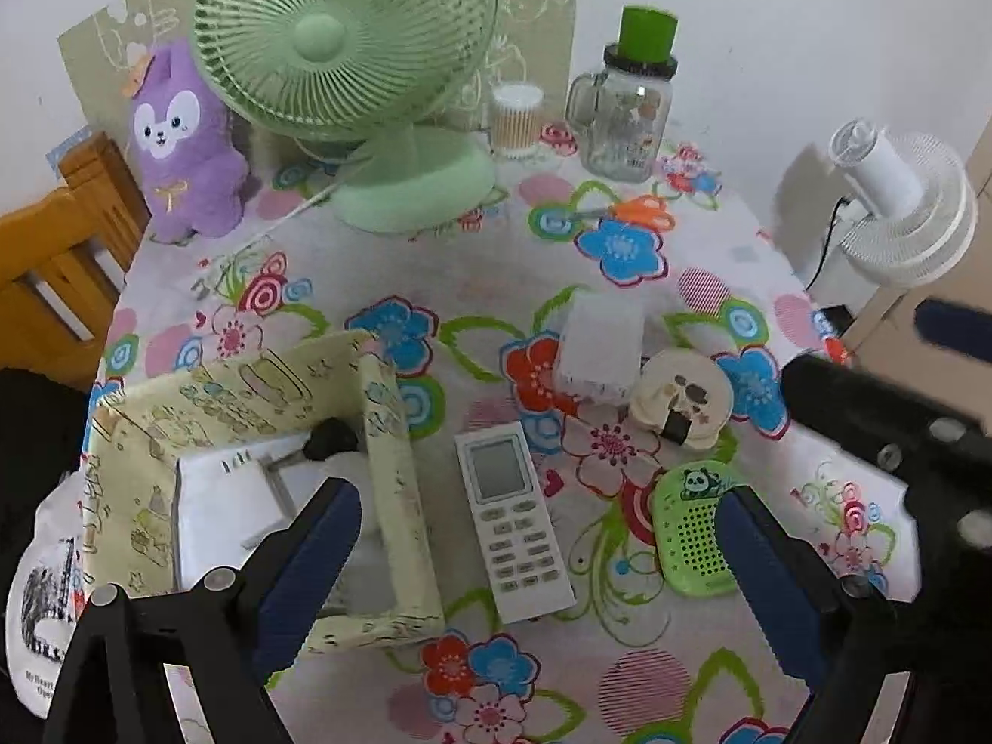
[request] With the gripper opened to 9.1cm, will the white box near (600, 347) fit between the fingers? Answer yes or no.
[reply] Yes
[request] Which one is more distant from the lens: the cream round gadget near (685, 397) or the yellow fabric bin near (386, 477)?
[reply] The cream round gadget
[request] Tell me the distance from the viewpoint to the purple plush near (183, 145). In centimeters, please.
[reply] About 32.2cm
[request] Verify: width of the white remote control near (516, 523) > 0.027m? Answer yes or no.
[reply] Yes
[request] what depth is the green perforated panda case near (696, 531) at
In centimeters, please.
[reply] About 27.1cm
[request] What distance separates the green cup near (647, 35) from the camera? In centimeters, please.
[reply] About 33.6cm
